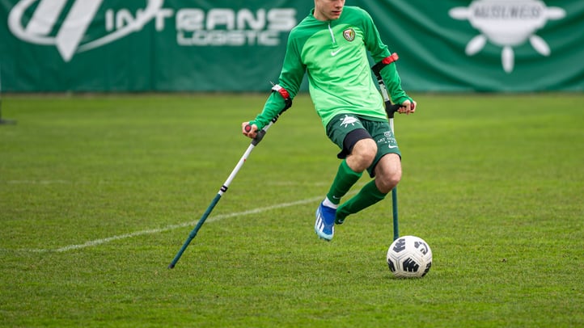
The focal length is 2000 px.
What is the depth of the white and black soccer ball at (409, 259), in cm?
1114.8
